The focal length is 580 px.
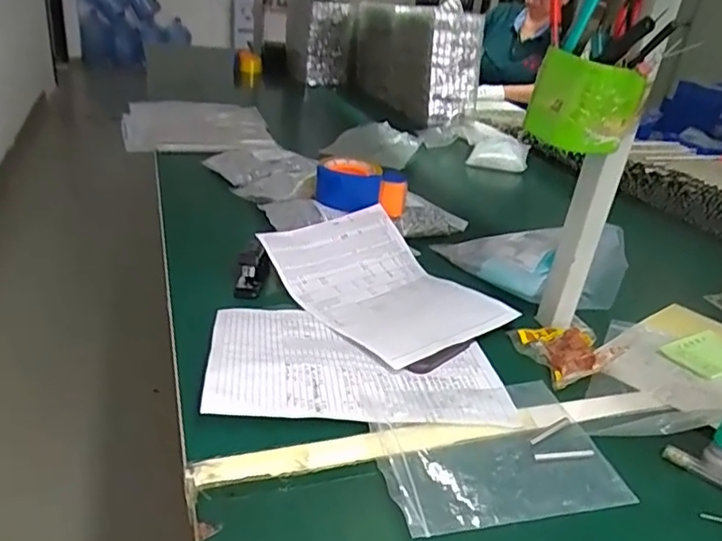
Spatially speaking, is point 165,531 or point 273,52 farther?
point 273,52

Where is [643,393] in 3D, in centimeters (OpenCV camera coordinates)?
(30.1, 13.0, 61.5)

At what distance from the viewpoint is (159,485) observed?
2093 millimetres

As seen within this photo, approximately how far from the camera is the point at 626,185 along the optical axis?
1332mm

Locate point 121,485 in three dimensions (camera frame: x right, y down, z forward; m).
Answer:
(-0.852, 0.767, 2.062)

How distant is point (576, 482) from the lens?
0.49 meters

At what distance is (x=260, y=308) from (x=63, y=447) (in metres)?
1.68

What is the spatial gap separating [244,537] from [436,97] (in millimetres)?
1581

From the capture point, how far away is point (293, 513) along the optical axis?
1.421 feet

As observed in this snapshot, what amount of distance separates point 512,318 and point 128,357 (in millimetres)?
1739

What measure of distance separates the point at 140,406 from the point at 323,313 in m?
1.64

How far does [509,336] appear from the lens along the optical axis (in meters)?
0.68

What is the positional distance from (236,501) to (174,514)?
188.3 centimetres

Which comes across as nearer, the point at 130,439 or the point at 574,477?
the point at 574,477

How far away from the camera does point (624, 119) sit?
0.57 m

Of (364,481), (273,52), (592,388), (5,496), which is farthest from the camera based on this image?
(273,52)

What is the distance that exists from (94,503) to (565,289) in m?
1.91

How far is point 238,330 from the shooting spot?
623 mm

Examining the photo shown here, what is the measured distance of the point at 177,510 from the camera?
2092 millimetres

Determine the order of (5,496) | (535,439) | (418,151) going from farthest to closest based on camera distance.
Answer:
(5,496)
(418,151)
(535,439)

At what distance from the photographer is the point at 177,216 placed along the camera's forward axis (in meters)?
1.12

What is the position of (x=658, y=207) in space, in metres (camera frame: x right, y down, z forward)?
(0.657, -0.139, 1.280)

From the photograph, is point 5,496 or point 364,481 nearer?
point 364,481
